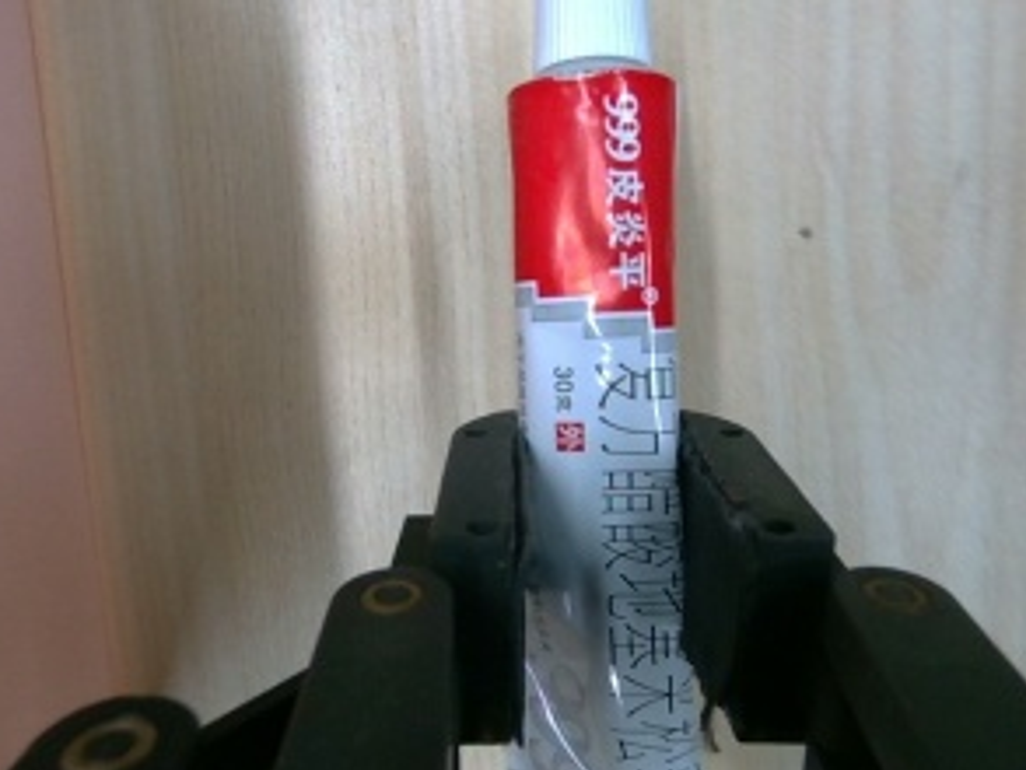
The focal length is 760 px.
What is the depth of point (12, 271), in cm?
11.1
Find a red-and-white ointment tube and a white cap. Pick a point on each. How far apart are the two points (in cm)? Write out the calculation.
Red-and-white ointment tube: pixel (604, 761), depth ≈ 8.3 cm
White cap: pixel (593, 40), depth ≈ 7.7 cm
Offset across the image ≈ 7.6 cm
Depth offset = 8.3 - 7.7 = 0.6 cm
Distance = sqrt(offset across the image^2 + depth offset^2) = sqrt(7.6^2 + 0.6^2) = 7.6 cm
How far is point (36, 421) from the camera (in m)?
0.115
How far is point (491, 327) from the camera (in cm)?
12.8
